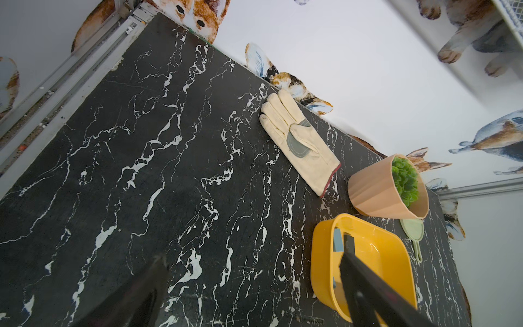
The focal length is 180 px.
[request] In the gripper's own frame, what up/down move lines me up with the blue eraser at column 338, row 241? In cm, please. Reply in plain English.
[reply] In gripper coordinates, the vertical correction needed to align with the blue eraser at column 338, row 241 is 24.2 cm down.
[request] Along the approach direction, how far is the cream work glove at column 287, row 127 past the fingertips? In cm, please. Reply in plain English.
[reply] The gripper's remaining advance to be level with the cream work glove at column 287, row 127 is 36.5 cm.
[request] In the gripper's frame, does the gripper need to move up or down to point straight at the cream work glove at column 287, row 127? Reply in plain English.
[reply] To aim directly at the cream work glove at column 287, row 127, the end effector must shift, in its own frame, down.
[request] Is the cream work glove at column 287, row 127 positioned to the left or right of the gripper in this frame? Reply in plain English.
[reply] Relative to the gripper, the cream work glove at column 287, row 127 is on the right.
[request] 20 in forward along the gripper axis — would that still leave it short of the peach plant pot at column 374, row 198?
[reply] No
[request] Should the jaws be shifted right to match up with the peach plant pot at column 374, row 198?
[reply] Yes
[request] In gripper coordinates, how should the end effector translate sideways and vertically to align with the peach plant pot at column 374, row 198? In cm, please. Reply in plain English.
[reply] The sideways and vertical offset from the gripper's axis to the peach plant pot at column 374, row 198 is 26.8 cm to the right and 16.9 cm down.
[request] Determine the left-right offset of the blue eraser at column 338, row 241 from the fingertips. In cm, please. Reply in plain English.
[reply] Measured sideways from the fingers, the position of the blue eraser at column 338, row 241 is 18.2 cm to the right.
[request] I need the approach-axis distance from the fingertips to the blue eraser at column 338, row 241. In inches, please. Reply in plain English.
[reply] The blue eraser at column 338, row 241 lies ahead of the gripper tips, along the gripper axis, by 8.6 in.
